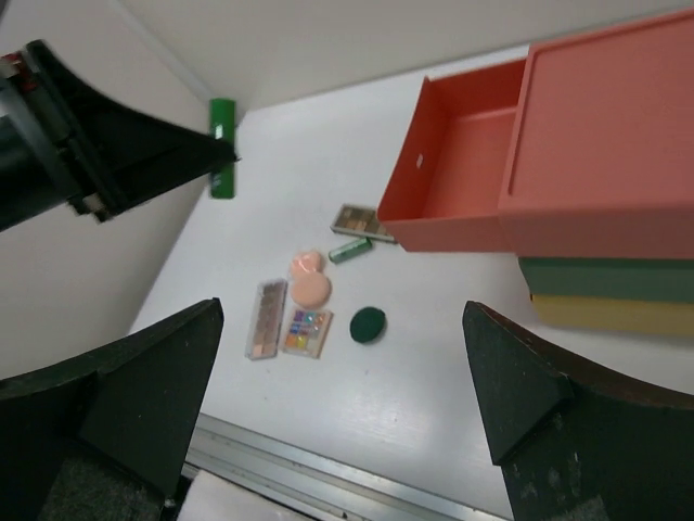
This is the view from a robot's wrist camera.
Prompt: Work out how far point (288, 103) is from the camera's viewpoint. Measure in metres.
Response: It's roughly 1.011 metres from the lens.

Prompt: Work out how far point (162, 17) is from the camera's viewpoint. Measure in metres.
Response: It's roughly 0.901 metres from the lens.

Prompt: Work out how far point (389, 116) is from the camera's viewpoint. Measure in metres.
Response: It's roughly 0.798 metres from the lens.

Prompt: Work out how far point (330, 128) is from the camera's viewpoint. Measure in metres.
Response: It's roughly 0.870 metres from the lens.

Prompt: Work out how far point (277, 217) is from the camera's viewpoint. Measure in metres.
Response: It's roughly 0.799 metres from the lens.

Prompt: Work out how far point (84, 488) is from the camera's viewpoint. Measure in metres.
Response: It's roughly 0.079 metres from the lens.

